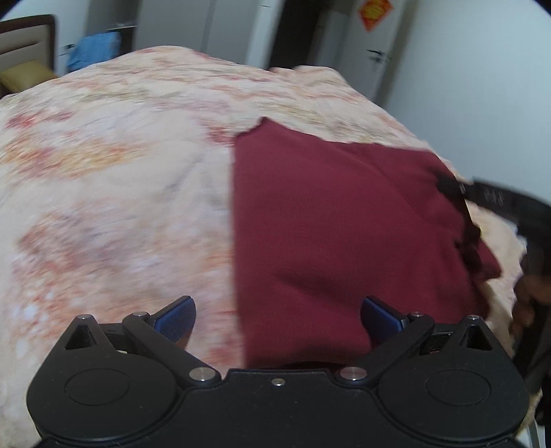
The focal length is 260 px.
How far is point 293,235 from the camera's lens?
0.19 metres

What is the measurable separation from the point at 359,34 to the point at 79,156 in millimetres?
2792

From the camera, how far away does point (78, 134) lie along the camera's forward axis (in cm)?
29.2

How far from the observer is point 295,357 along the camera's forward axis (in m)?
0.13

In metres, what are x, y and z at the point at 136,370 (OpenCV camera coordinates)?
(-0.038, 0.035, 0.055)

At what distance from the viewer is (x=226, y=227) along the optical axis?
0.720ft

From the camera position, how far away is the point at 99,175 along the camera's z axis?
0.23 meters

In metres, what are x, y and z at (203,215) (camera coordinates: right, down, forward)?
(-0.069, -0.020, 0.226)

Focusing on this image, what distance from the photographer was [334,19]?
2.86m

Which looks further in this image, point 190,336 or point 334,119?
point 334,119

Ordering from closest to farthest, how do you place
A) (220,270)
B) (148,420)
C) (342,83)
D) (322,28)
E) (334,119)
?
(148,420) → (220,270) → (334,119) → (342,83) → (322,28)

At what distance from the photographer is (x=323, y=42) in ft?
10.44

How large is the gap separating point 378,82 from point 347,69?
0.60 meters

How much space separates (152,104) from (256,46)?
249.1cm

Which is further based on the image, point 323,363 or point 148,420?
point 323,363

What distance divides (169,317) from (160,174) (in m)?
0.20

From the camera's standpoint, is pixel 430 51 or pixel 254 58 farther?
pixel 254 58

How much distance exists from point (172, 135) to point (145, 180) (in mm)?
133

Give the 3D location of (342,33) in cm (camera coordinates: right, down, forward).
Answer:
(93.5, -306.7, 292.3)

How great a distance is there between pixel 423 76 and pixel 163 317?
2.52 m

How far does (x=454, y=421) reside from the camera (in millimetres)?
35

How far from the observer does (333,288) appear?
0.16m

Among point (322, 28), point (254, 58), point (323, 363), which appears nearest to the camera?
point (323, 363)
